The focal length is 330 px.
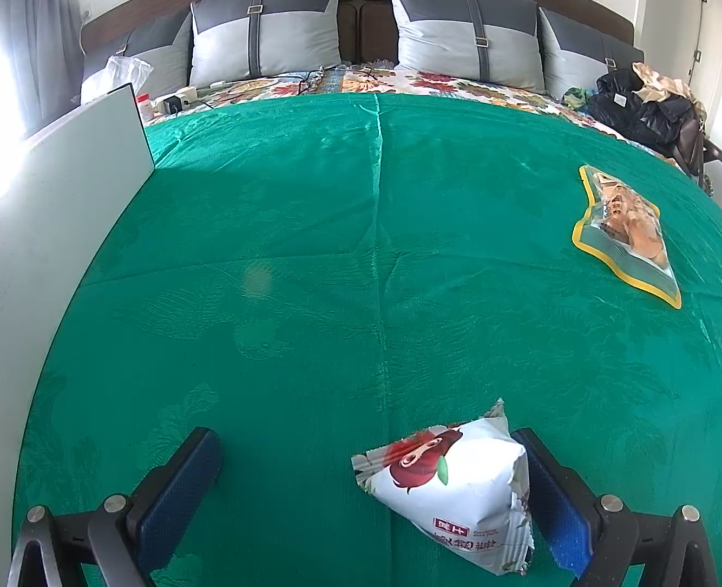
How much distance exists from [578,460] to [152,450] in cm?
16.4

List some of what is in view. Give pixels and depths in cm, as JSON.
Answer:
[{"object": "green cloth", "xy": [302, 266], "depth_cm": 16.3}, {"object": "yellow-edged snack bag", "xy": [627, 229], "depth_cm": 17.2}, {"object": "white snack packet", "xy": [457, 486], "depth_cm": 6.8}]

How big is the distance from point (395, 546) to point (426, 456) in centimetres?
3.5

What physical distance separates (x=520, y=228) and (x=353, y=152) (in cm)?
14.5

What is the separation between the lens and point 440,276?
0.158 metres

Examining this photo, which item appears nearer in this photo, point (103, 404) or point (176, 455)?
point (176, 455)

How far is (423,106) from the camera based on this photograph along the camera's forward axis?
1.213 ft

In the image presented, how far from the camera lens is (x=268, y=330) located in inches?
5.37

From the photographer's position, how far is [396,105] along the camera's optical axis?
36.7cm

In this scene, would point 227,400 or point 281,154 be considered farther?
point 281,154

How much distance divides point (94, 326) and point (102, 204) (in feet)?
0.354

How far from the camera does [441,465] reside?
73 mm

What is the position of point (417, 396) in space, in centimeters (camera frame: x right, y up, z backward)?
(2.1, -3.7, -11.6)

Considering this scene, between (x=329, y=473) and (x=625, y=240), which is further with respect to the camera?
(x=625, y=240)

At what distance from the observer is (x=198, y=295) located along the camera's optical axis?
0.151 m

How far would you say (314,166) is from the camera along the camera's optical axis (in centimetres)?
24.1

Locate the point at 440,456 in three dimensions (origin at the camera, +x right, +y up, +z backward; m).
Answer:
(0.020, -0.041, -0.075)

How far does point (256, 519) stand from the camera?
85 millimetres
